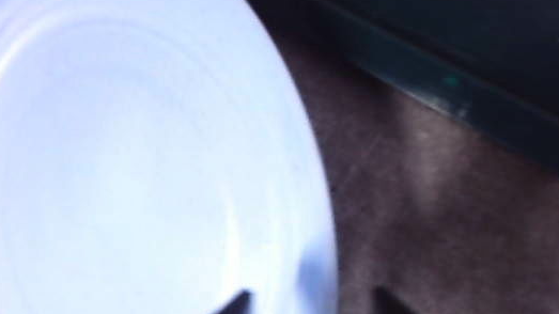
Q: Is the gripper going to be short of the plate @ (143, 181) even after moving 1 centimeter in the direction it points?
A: Yes
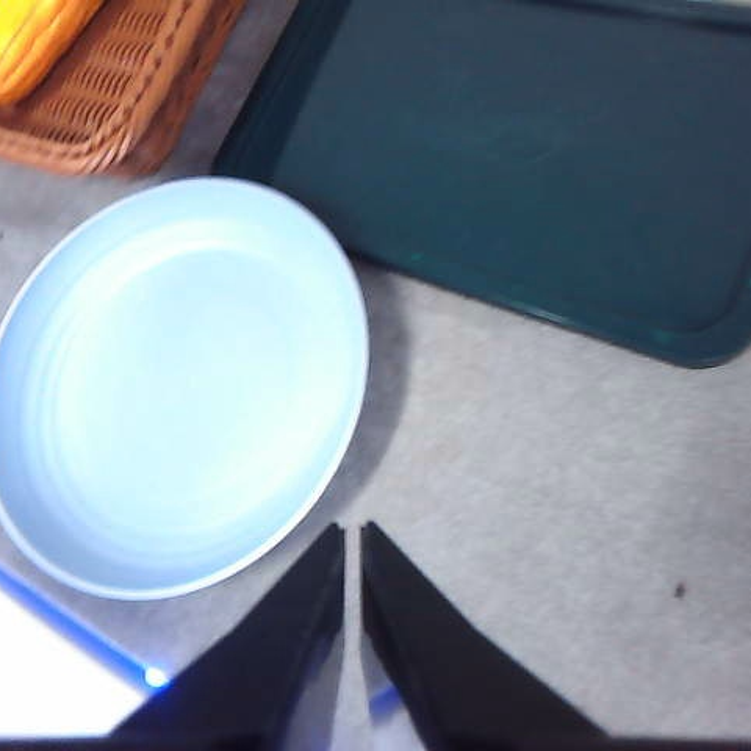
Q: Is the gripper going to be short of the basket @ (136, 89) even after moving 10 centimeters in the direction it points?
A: Yes
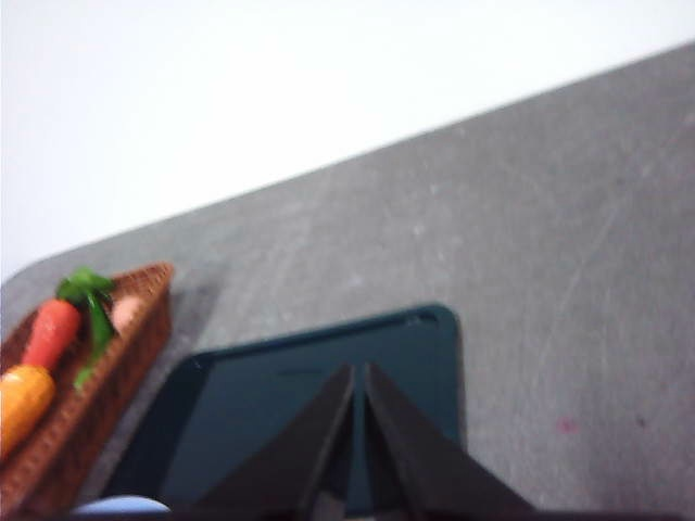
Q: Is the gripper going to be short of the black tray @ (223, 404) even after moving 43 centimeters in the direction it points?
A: No
